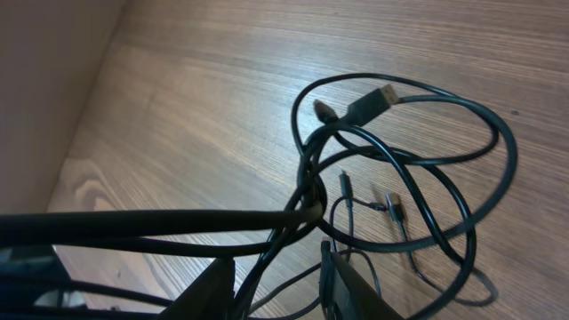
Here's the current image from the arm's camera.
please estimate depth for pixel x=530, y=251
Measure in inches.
Estimated at 9.5 inches.
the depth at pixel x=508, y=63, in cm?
It's about 27.0 centimetres away.
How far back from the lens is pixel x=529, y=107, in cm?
Its depth is about 25.6 centimetres.
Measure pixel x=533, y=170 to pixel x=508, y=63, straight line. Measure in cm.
About 10.3 centimetres, straight-line.
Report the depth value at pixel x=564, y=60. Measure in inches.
Approximately 9.8 inches.
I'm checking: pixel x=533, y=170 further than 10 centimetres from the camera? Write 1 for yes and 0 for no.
1
